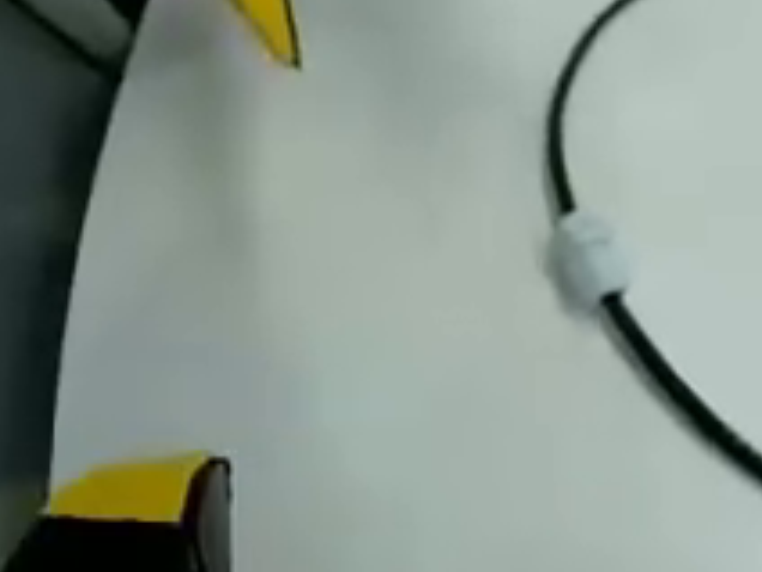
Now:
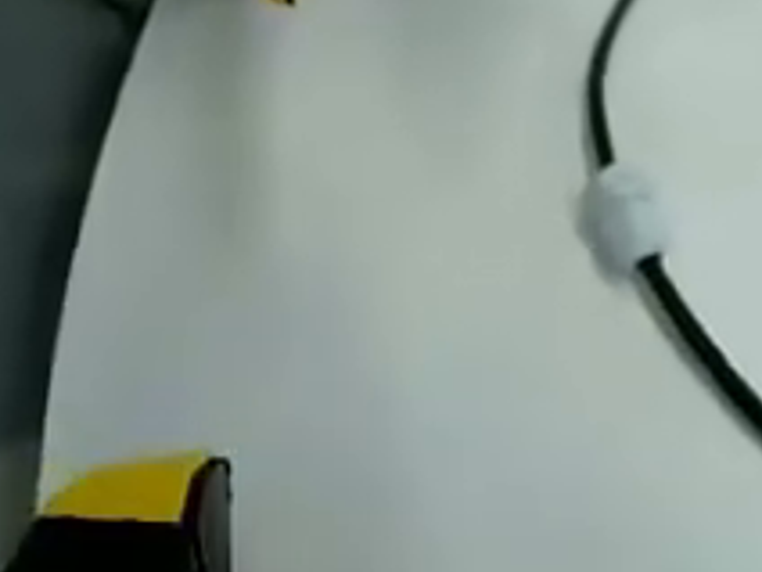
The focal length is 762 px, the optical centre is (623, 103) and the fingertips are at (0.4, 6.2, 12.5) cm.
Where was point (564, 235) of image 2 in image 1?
[530, 275]
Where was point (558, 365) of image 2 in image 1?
[532, 396]
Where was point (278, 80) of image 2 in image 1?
[261, 135]
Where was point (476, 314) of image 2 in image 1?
[453, 352]
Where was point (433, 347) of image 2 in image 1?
[414, 383]
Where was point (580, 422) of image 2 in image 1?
[555, 448]
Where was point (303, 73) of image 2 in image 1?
[283, 127]
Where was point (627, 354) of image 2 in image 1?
[591, 386]
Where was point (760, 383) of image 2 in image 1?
[717, 407]
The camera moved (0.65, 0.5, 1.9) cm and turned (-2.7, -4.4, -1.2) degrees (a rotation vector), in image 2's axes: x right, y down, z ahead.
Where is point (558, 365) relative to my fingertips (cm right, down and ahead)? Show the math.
Same point in image 1: (532, 396)
Lens distortion: too large to triangulate
Estimated depth ≈ 20.4 cm
Right of the camera ≈ -1.8 cm
Down from the camera ≈ 7.3 cm
Offset = (right, down, depth) - fingertips = (-1.8, 7.3, 20.4) - (0.4, 6.2, 12.5) = (-2.2, 1.1, 7.9) cm
Between the fingers? no
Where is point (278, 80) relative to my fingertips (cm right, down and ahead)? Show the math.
Same point in image 1: (261, 135)
Lens distortion: too large to triangulate
Estimated depth ≈ 28.7 cm
Right of the camera ≈ -14.0 cm
Down from the camera ≈ -0.9 cm
Offset = (right, down, depth) - fingertips = (-14.0, -0.9, 28.7) - (0.4, 6.2, 12.5) = (-14.4, -7.1, 16.2) cm
Between the fingers? no
